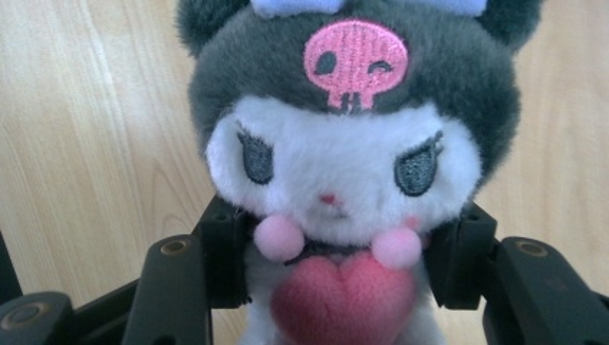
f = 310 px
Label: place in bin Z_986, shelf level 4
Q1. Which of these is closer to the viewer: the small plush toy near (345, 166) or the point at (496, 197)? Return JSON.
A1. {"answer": "small plush toy near (345, 166)"}

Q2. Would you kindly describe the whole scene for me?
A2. A dark grey and white plush character is positioned between the black jaws of a gripper, facing the camera. It has an emblem on its forehead and a soft heart at its chest. The background is a pale wooden surface.

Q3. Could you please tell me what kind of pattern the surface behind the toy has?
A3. Light wood grain

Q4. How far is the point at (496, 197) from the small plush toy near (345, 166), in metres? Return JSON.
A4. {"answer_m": 0.150}

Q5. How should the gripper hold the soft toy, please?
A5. Gently, without squeezing too hard

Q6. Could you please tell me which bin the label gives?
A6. The label gives bin Z_986.

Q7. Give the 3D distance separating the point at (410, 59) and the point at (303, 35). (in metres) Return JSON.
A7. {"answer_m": 0.021}

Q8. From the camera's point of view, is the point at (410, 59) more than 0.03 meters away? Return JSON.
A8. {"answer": true}

